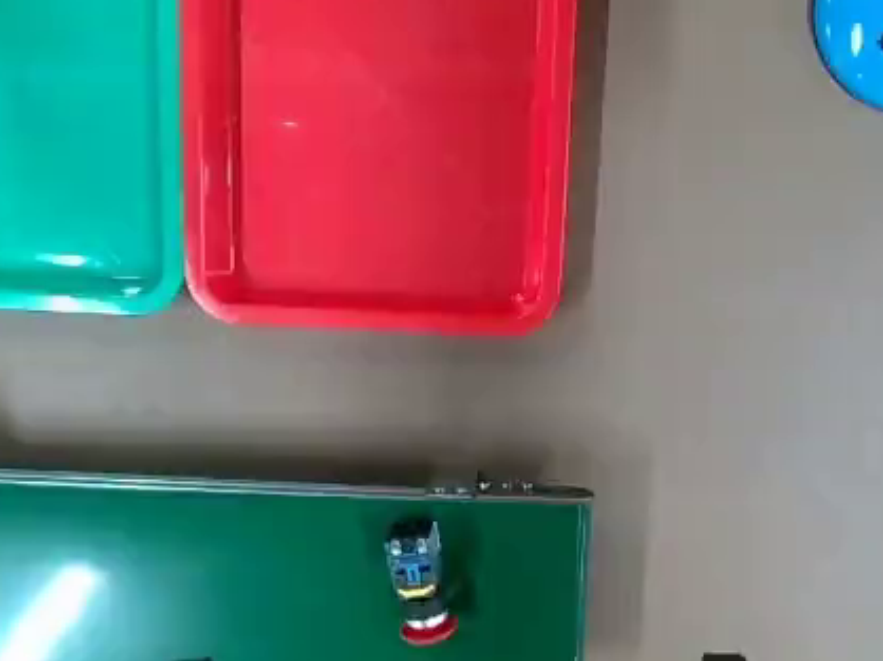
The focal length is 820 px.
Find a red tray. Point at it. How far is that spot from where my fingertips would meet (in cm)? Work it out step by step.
Where the fingertips would meet: pixel (467, 660), depth ≈ 15.6 cm
Red tray: pixel (379, 9), depth ≈ 56.5 cm
Ahead = object depth - fingertip depth = 56.5 - 15.6 = 40.9 cm
Right of the fingertips ≈ -8.3 cm
Down from the fingertips ≈ -30.7 cm
Straight-line distance = sqrt(ahead^2 + right^2 + down^2) = sqrt(40.9^2 + (-8.3)^2 + (-30.7)^2) = 51.8 cm
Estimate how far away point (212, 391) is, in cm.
61.7
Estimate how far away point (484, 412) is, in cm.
61.6
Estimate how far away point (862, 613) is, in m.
0.64
